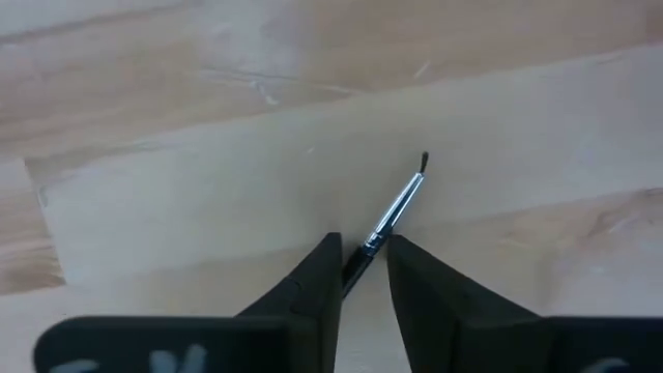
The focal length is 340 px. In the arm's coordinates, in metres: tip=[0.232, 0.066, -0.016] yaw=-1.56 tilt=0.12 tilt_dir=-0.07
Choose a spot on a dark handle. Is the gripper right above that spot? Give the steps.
Dark handle: at (357, 263)
Spot straight below the gripper: (364, 245)
Offset right in the image ≈ -0.003 m
Offset up in the image ≈ -0.006 m
Image right, in the arm's axes = (cos(yaw), sin(yaw)) = (cos(-1.56), sin(-1.56)) = (0.011, -1.000)
Image up, in the arm's axes = (-sin(yaw), cos(yaw)) = (1.000, 0.011)
Move = offset right × image right + offset up × image up = -0.003 × (0.011, -1.000) + (-0.006) × (1.000, 0.011) = (-0.006, 0.003) m
Goal = tip + move = (0.232, 0.066) + (-0.006, 0.003) = (0.226, 0.069) m
Length of the move = √((-0.006)² + 0.003²) = 0.007 m
Lined up (within 0.02 m)? 0.007 < 0.02, so yes
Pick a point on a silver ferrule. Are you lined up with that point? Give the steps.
Silver ferrule: at (383, 229)
Spot straight below the gripper: (364, 245)
Offset right in the image ≈ 0.006 m
Offset up in the image ≈ 0.005 m
Image right, in the arm's axes = (cos(yaw), sin(yaw)) = (cos(-1.56), sin(-1.56)) = (0.011, -1.000)
Image up, in the arm's axes = (-sin(yaw), cos(yaw)) = (1.000, 0.011)
Move = offset right × image right + offset up × image up = 0.006 × (0.011, -1.000) + 0.005 × (1.000, 0.011) = (0.005, -0.006) m
Goal = tip + move = (0.232, 0.066) + (0.005, -0.006) = (0.237, 0.060) m
Length of the move = √(0.005² + (-0.006)²) = 0.008 m
Lined up (within 0.02 m)? 0.008 < 0.02, so yes
